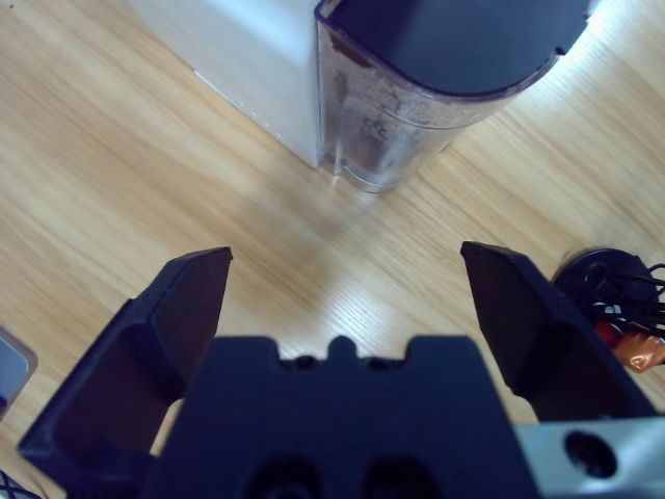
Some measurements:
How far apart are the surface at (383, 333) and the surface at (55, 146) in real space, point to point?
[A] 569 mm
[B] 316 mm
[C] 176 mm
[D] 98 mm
B
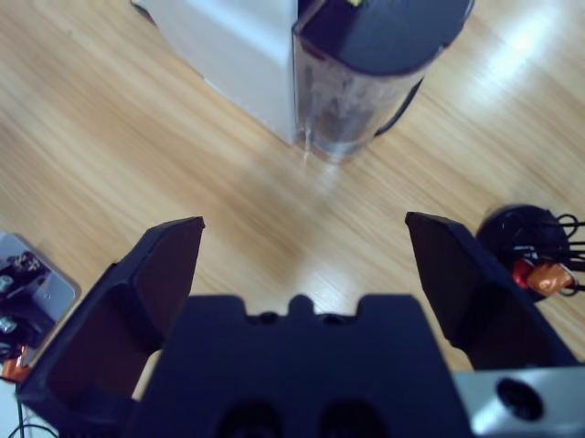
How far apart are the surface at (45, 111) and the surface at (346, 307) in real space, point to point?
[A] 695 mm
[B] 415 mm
B
